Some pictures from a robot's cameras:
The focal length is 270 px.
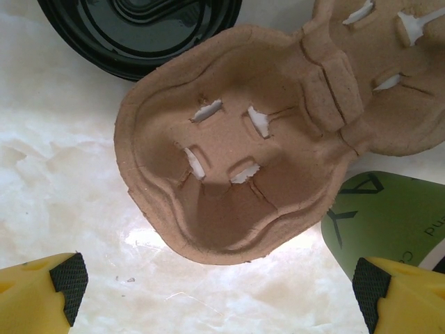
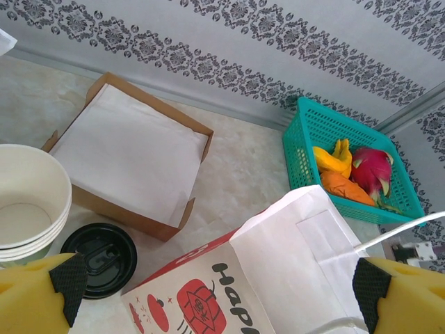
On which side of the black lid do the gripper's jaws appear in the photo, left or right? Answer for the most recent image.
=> right
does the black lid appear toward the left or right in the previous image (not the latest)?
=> left
